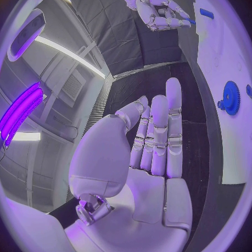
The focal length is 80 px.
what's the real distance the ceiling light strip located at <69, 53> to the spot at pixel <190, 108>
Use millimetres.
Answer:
1853
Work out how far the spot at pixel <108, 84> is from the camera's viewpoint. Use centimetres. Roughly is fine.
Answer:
141
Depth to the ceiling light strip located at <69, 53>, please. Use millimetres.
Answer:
825
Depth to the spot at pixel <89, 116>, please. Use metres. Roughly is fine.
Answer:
1.29
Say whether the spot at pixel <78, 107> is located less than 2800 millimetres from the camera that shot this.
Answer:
Yes
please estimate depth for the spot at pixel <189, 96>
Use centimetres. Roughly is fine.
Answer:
62
